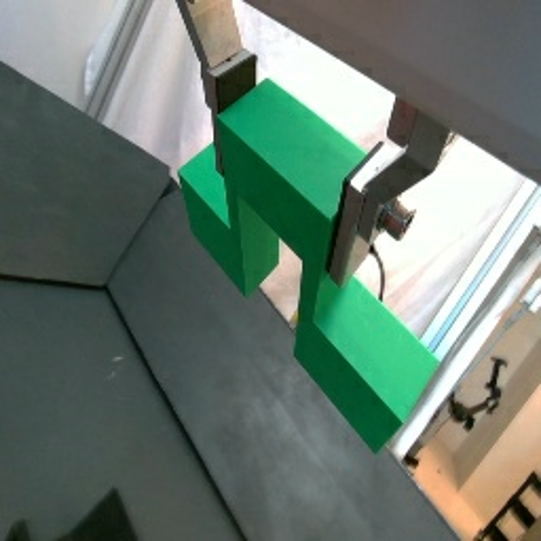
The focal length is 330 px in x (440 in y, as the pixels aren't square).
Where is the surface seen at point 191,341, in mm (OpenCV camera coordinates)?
(-112, 79, 508)

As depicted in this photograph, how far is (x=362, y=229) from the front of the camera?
10.8 centimetres

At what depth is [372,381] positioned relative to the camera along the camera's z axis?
0.146m

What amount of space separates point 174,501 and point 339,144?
35.5cm

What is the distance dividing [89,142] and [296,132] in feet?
1.620

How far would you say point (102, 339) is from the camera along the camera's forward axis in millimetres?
466

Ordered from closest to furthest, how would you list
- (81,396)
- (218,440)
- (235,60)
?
1. (235,60)
2. (81,396)
3. (218,440)

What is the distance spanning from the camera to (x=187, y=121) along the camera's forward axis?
0.736 m

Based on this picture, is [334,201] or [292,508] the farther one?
[292,508]

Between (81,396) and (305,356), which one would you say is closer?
(305,356)

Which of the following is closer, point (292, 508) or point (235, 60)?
point (235, 60)

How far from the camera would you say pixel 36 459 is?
0.990ft

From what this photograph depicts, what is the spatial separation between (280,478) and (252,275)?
297 mm

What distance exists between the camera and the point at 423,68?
0.212 feet

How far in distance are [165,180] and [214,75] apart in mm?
572

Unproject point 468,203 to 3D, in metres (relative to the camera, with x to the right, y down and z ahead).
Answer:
(0.315, -0.080, 0.507)

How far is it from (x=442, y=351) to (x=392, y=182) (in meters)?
0.478

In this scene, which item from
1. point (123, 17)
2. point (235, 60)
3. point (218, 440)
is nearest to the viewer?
point (235, 60)

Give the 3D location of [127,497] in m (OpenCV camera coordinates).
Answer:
(-0.139, 0.172, 0.334)

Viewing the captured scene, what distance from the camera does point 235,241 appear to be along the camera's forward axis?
0.185 m

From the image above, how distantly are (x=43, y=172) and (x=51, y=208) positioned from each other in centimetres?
3.8

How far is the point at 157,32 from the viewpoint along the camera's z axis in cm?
86.1

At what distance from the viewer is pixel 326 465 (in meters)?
0.435
